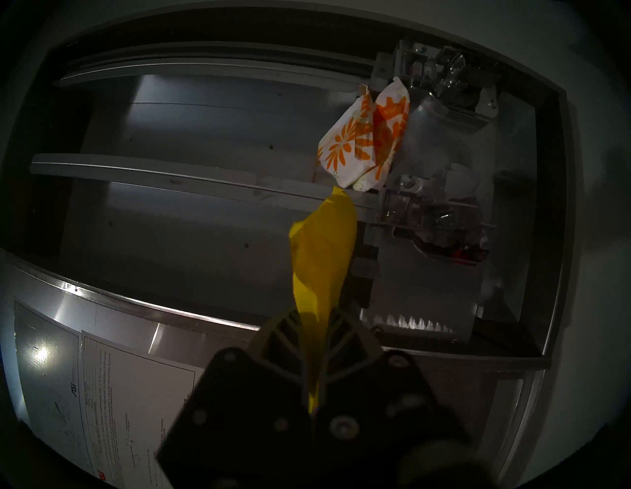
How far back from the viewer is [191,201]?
0.918 ft

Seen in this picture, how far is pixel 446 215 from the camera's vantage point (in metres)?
0.18

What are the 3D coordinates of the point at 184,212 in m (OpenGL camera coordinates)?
(-0.157, 0.040, -0.279)

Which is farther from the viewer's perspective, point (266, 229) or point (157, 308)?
point (266, 229)

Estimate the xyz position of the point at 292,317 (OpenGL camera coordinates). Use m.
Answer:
(-0.010, -0.034, -0.112)

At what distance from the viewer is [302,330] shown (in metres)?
0.10

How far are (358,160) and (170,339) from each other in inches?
8.43

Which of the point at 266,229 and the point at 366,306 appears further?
the point at 266,229

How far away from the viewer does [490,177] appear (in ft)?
0.63

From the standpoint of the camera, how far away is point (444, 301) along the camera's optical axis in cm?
19.4

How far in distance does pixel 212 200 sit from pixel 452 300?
0.899 ft

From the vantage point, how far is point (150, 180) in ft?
0.66

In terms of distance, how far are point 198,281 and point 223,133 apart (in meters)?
0.18

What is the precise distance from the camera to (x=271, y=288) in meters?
0.28

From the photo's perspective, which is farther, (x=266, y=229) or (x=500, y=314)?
(x=266, y=229)

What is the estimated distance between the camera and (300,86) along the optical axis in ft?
0.69

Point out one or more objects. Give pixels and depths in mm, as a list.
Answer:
- divider rail (204, 181): 200 mm

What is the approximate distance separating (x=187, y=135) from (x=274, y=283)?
0.22 metres
